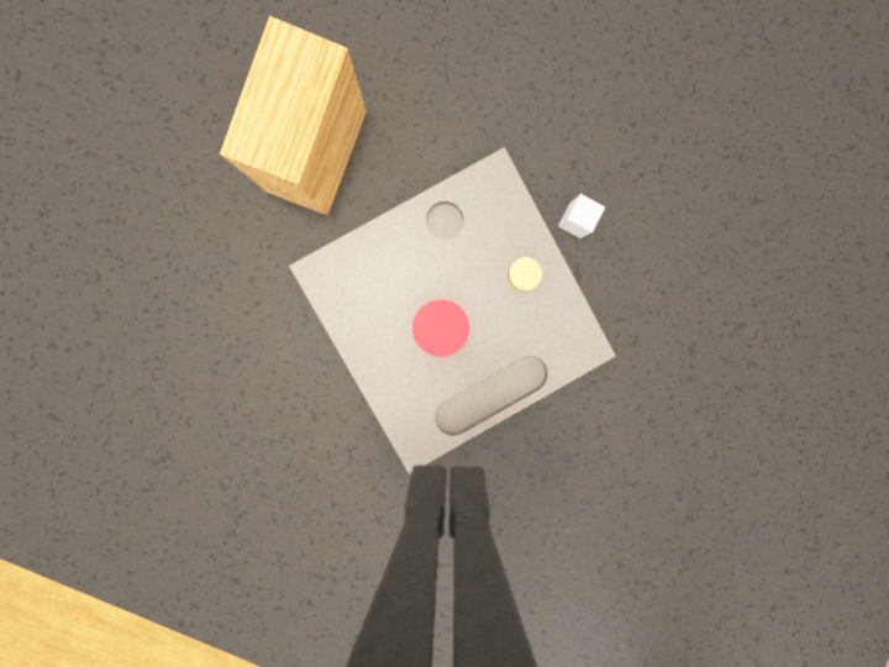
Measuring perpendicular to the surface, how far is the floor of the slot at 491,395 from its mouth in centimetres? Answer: 1.0 cm
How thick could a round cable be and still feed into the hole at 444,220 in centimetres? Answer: 3.3 cm
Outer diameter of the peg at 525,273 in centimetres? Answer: 2.8 cm
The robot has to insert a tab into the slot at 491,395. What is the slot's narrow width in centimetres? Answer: 3.3 cm
